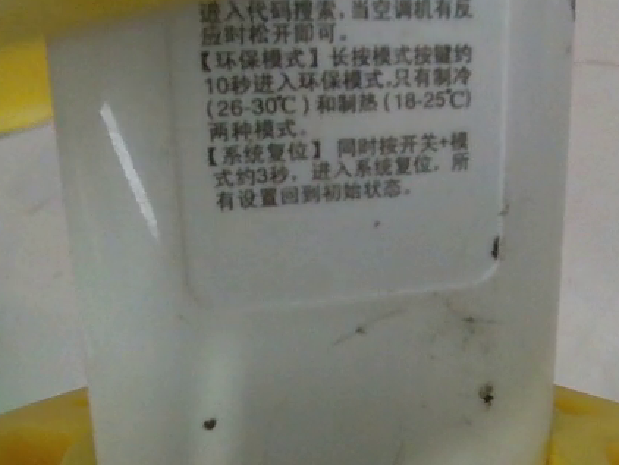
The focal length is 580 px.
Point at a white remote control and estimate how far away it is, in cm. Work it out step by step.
Pixel: (335, 286)
Edges: (65, 198), (563, 198)
Size in pixels = 563 − 65 = 498 px
Actual size ≈ 5.1 cm
Distance = focal length × actual size / size in pixels = 580 × 5.1 / 498 = 5.9 cm
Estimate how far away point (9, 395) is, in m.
0.396
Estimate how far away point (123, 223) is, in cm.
5.4
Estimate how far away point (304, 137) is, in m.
0.055
